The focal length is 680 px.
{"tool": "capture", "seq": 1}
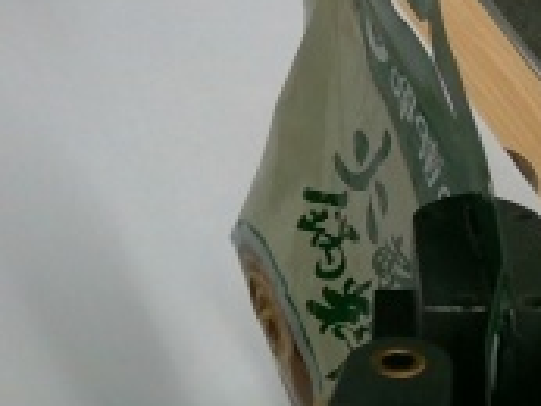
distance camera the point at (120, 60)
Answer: Roughly 43.2 centimeters from the viewpoint.
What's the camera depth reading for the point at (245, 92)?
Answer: Around 43.7 centimeters.
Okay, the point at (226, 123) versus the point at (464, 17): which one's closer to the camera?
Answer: The point at (226, 123) is closer.
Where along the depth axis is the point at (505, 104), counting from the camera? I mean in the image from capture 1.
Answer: Its depth is about 49.5 centimeters.
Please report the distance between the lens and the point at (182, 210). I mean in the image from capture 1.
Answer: Somewhere near 39.3 centimeters.
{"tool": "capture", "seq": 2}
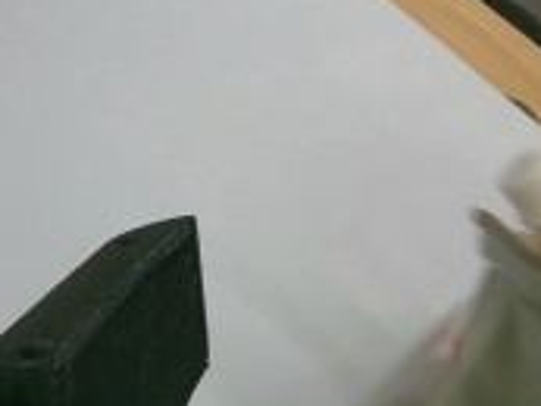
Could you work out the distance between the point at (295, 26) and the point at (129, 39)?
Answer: 9.9 centimeters
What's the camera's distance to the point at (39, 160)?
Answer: Estimated at 36.1 centimeters.
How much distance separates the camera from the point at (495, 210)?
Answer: It's about 37.3 centimeters away.
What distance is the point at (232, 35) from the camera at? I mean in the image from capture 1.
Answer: I'd say 45.5 centimeters.
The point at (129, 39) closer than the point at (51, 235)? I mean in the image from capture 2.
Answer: No.
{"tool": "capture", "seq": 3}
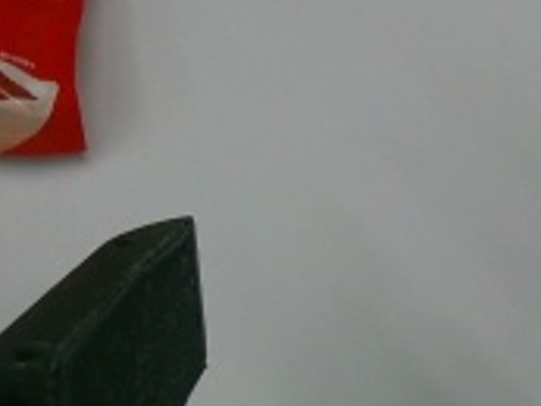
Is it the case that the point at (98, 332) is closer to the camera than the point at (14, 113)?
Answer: Yes.
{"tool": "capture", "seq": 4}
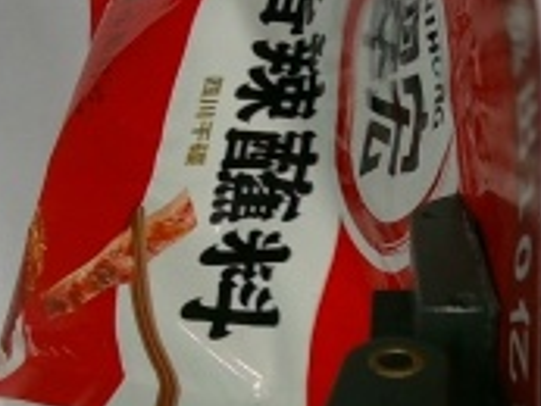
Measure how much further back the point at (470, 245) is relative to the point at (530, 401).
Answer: Approximately 2.1 centimeters.
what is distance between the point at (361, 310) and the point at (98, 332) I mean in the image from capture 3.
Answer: 11.3 centimeters
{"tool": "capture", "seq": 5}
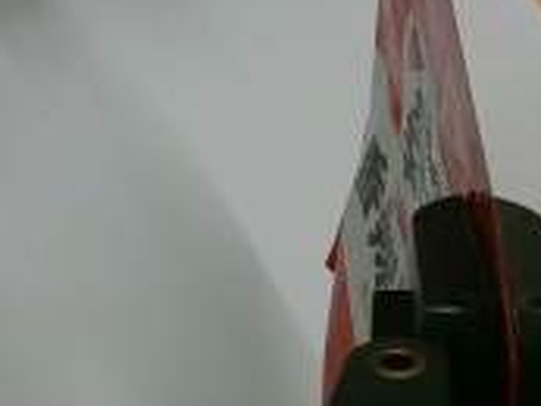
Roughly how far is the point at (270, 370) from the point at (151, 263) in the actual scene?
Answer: Just about 9.1 centimeters.
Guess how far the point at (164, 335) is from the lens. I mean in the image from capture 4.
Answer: Somewhere near 21.6 centimeters.
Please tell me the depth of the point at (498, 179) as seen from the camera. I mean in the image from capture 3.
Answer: About 20.0 centimeters from the camera.
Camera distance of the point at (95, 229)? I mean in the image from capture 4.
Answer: I'd say 23.0 centimeters.
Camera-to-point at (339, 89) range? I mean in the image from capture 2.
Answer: Its depth is about 41.2 centimeters.
